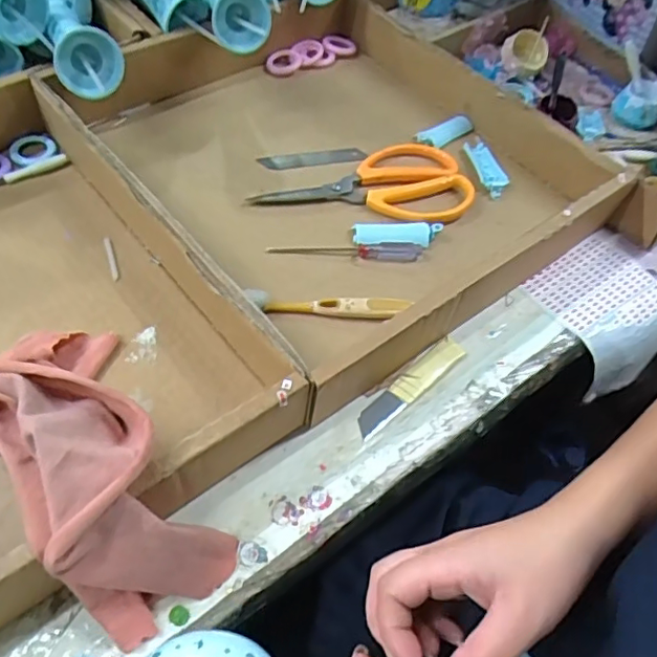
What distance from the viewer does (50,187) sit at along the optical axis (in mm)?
492

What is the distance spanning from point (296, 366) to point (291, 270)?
13.8cm

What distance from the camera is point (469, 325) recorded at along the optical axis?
1.494 feet

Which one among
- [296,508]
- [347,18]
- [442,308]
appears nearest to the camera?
[296,508]

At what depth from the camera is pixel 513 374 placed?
431mm

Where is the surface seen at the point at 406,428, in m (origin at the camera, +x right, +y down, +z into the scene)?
(0.053, 0.068, 0.398)

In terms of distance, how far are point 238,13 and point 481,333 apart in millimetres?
346

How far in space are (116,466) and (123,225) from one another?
0.815 feet

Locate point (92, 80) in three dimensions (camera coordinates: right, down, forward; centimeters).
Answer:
(-18.2, -19.1, 46.8)

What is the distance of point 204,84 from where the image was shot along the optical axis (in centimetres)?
60.4

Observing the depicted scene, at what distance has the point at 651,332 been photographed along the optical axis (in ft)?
1.573

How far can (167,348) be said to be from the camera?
41.0cm

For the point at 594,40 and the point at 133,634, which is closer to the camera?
the point at 133,634

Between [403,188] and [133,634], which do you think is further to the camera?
[403,188]

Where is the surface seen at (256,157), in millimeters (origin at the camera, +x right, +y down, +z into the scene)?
(-64, -151, 534)

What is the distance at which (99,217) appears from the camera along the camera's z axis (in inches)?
18.92

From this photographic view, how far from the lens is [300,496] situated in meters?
0.362

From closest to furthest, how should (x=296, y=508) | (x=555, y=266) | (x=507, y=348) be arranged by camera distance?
(x=296, y=508)
(x=507, y=348)
(x=555, y=266)

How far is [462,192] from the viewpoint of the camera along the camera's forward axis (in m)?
0.531

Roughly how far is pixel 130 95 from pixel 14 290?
0.786 feet

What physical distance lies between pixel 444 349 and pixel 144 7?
428 mm

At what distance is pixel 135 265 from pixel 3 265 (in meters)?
0.097

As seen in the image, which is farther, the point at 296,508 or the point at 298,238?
the point at 298,238
